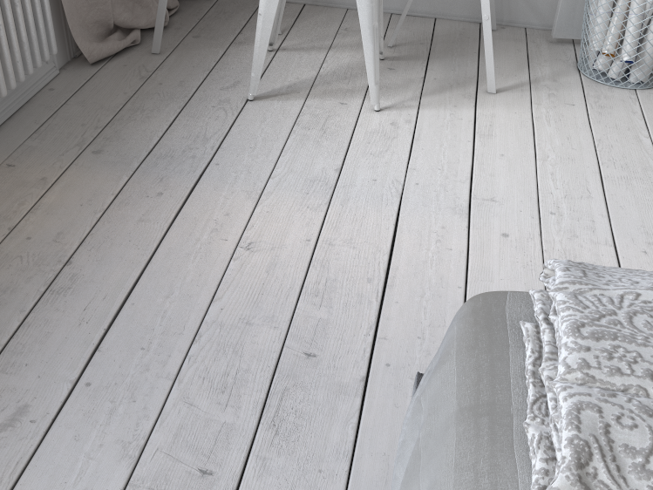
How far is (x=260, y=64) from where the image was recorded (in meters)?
2.30

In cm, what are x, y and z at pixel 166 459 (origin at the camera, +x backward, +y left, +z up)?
(-130, 27, -36)

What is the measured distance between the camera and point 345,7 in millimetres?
3042

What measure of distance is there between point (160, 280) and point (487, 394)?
106 cm

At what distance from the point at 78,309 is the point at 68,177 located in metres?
0.52

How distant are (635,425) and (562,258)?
1.21 meters

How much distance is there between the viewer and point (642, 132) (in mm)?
2306

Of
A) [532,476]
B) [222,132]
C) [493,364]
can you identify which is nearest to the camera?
[532,476]

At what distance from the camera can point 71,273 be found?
1671 millimetres

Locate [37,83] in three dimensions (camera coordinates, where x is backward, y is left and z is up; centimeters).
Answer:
(-236, 88, 49)

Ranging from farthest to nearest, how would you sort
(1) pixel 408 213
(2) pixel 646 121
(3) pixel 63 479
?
(2) pixel 646 121 → (1) pixel 408 213 → (3) pixel 63 479

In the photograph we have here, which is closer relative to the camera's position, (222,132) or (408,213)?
(408,213)

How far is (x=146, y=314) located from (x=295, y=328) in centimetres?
31

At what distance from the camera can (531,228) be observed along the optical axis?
73.9 inches

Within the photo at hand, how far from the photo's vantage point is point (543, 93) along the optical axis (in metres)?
2.49

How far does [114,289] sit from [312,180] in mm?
614

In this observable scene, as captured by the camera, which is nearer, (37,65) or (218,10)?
(37,65)

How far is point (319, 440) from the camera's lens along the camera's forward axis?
4.41ft

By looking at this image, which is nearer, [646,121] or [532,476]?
[532,476]

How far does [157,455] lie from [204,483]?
0.33 ft

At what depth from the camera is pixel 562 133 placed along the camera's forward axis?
227 cm

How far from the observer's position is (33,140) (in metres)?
2.11

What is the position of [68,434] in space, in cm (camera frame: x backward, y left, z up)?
(-133, 44, -32)
